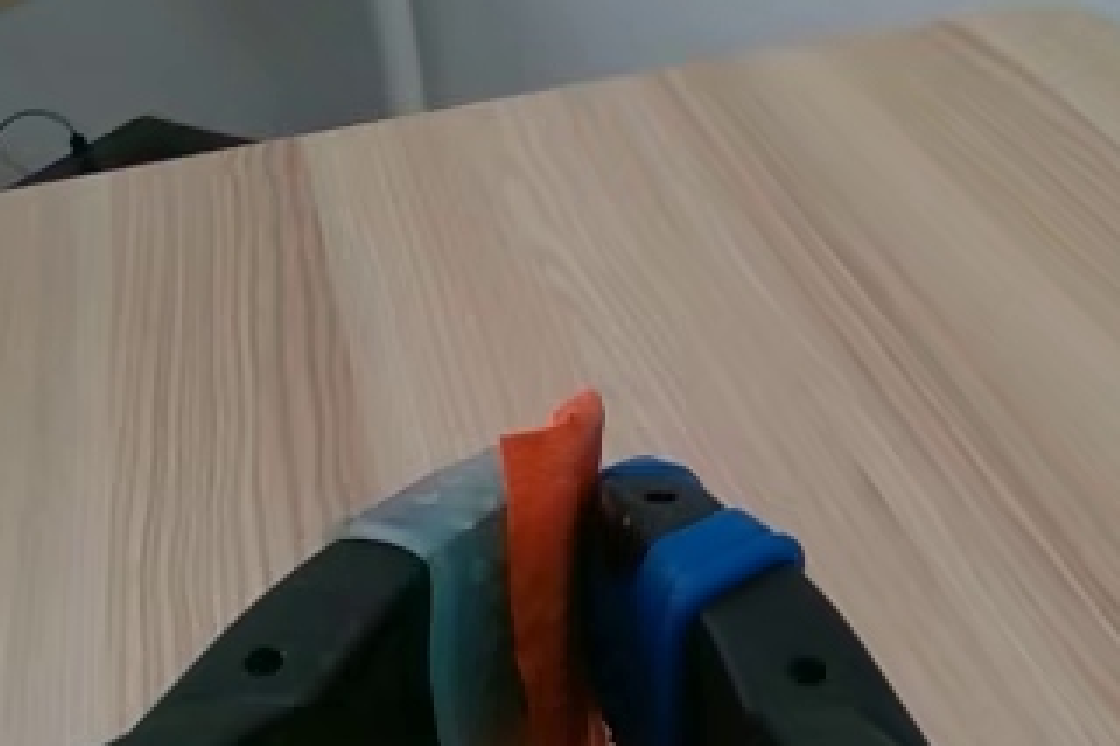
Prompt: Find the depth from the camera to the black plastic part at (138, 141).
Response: 44.1in

